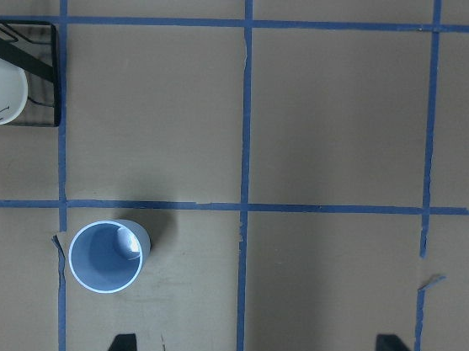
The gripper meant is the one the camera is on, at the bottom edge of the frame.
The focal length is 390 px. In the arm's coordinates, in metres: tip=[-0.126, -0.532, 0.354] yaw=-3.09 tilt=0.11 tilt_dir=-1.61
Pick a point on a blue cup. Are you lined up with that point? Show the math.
Blue cup: pixel (109, 250)
Where the gripper would land: (232, 245)
Error right in the image ≈ -0.161 m
Error up in the image ≈ -0.002 m
Image right, in the arm's axes = (cos(yaw), sin(yaw)) = (cos(-3.09), sin(-3.09)) = (-0.999, -0.052)
Image up, in the arm's axes = (-sin(yaw), cos(yaw)) = (0.052, -0.999)
Move = error right × image right + error up × image up = -0.161 × (-0.999, -0.052) + (-0.002) × (0.052, -0.999) = (0.161, 0.010) m
Goal = tip + move = (-0.126, -0.532) + (0.161, 0.010) = (0.035, -0.522) m
Distance to move = √(0.161² + 0.010²) = 0.161 m
Lined up (within 0.02 m)? 0.161 ≥ 0.02, so no
